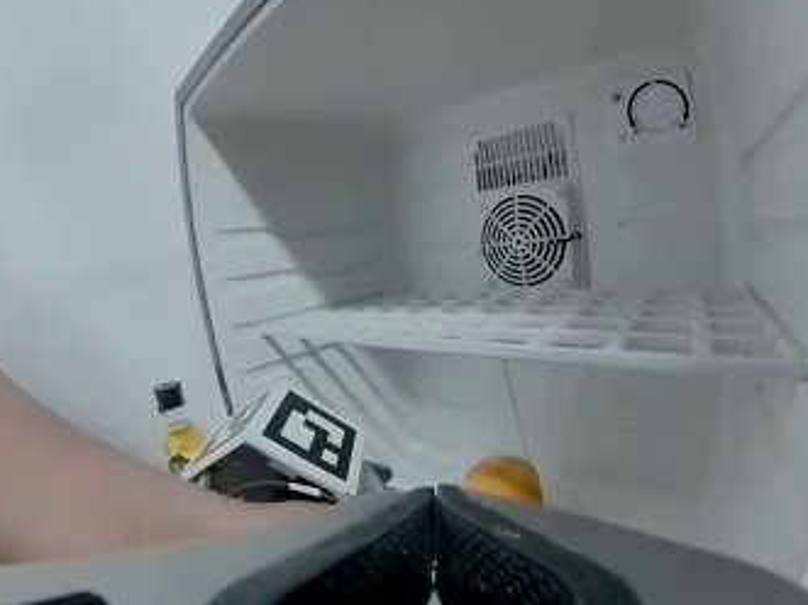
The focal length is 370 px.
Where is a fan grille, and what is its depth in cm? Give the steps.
Pixel: (521, 242)
Edges: (491, 208), (555, 272)
Size in the image = sqrt((555 - 491)^2 + (272 - 208)^2) = 91 px
Physical size ≈ 7.7 cm
Depth = focal length * physical size / size in the image = 370 * 7.7 / 91 = 31.3 cm
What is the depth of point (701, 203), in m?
0.218
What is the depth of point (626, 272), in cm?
25.9
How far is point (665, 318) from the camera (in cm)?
16.7
